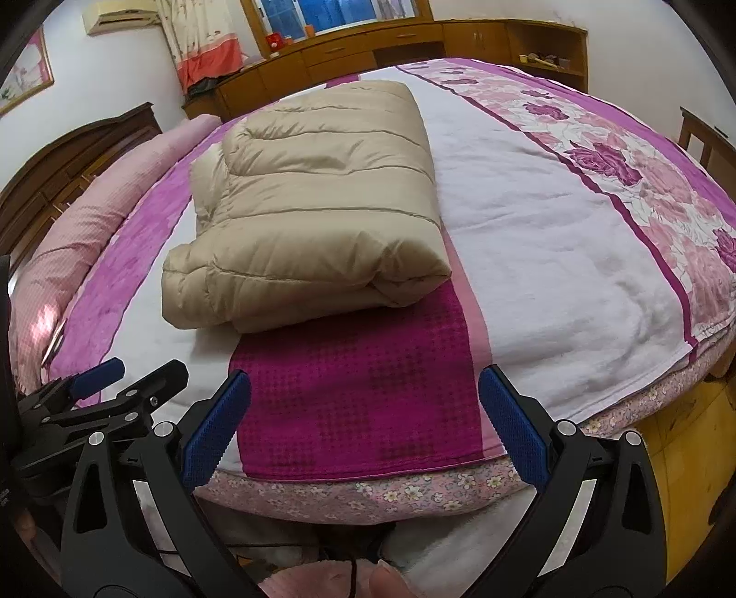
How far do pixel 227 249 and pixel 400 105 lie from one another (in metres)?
0.23

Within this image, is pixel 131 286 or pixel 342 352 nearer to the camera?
pixel 342 352

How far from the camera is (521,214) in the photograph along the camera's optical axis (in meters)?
0.23

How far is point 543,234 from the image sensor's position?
212 millimetres

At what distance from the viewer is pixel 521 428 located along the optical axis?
0.07 m

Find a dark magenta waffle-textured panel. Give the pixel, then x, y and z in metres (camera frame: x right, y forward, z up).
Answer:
(359, 395), at (-0.003, 0.183, -0.070)

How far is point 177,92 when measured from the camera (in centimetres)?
156.0

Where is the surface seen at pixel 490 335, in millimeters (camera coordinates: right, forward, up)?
(81, 166, -27)

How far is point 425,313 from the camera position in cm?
18.8

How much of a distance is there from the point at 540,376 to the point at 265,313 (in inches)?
7.57

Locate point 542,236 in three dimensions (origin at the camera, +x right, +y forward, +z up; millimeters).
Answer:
(159, 210, 51)

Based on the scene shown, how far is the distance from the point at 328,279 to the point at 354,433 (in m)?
0.11

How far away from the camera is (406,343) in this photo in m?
0.18

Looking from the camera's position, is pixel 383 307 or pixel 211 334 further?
pixel 211 334

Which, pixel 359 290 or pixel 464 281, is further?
pixel 464 281

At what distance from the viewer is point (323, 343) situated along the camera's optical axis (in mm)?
200

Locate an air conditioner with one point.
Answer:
[121,20]

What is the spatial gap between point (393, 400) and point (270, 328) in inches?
4.45

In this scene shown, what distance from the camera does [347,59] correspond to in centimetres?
160.4

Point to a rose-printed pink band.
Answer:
(644, 184)

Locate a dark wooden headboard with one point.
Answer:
[69, 156]
